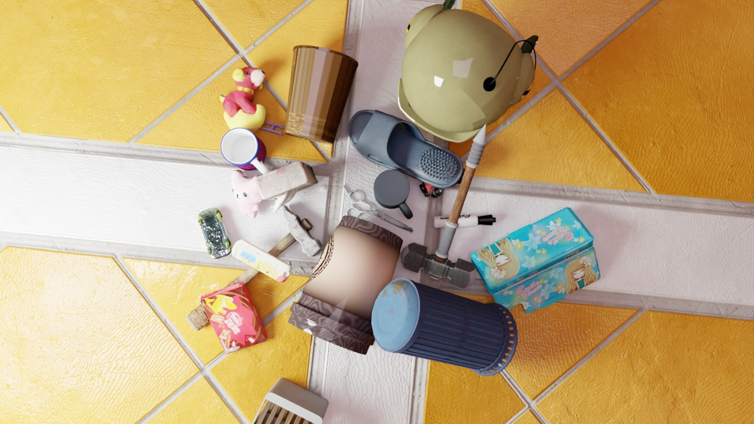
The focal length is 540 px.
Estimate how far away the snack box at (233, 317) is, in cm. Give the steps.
Edge pixels: (221, 288), (245, 347)
True size parallel to the image plane ≈ 12.7 cm
Size in the image = √((245 − 221)² + (347 − 288)²) = 64 px
Depth = focal length × true size / size in the image = 540 × 12.7 / 64 = 107.2 cm
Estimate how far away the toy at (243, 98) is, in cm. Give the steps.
Edge pixels: (251, 66), (251, 130)
True size parallel to the image plane ≈ 13.2 cm
Size in the image = 130 − 66 = 64 px
Depth = focal length × true size / size in the image = 540 × 13.2 / 64 = 111.4 cm
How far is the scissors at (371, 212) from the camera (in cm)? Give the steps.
Edge pixels: (345, 186), (413, 230)
True size parallel to the image plane ≈ 16.8 cm
Size in the image = √((413 − 345)² + (230 − 186)²) = 81 px
Depth = focal length × true size / size in the image = 540 × 16.8 / 81 = 112.0 cm
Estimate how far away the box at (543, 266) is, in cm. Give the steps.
Edge pixels: (487, 289), (593, 236)
True size parallel to the image plane ≈ 23.7 cm
Size in the image = √((593 − 487)² + (289 − 236)²) = 119 px
Depth = focal length × true size / size in the image = 540 × 23.7 / 119 = 107.5 cm
